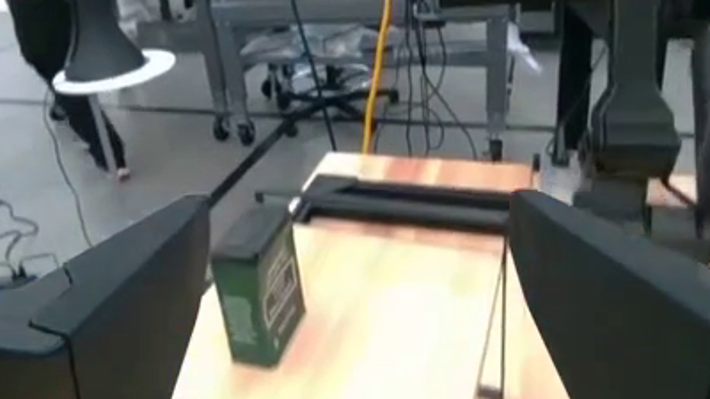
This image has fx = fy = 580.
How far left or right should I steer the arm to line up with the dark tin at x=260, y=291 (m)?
0.042m to the left
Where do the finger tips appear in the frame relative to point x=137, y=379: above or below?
above
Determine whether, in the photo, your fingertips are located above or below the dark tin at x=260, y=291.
above
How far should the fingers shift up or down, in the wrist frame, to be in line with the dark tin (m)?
0.146m down
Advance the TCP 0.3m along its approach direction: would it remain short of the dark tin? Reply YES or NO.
NO
